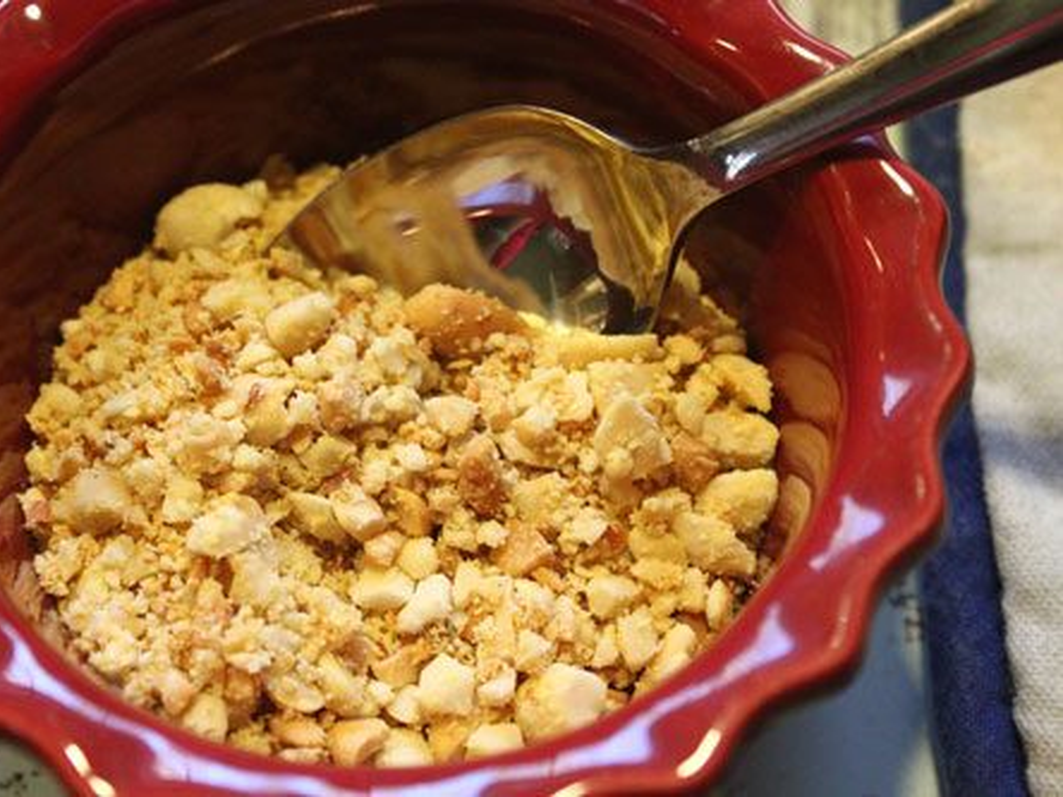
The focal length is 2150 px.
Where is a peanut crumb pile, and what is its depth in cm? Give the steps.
Location: (381, 499)
Endpoints: (29, 455), (755, 542)
Size in the image = sqrt((755 - 29)**2 + (542 - 455)**2) = 731 px
Physical size ~ 7.8 cm
Distance = focal length * physical size / size in the image = 2150 * 7.8 / 731 = 22.9 cm
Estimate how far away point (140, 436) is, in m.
0.232
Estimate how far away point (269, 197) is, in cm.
25.7
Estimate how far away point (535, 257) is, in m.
0.249
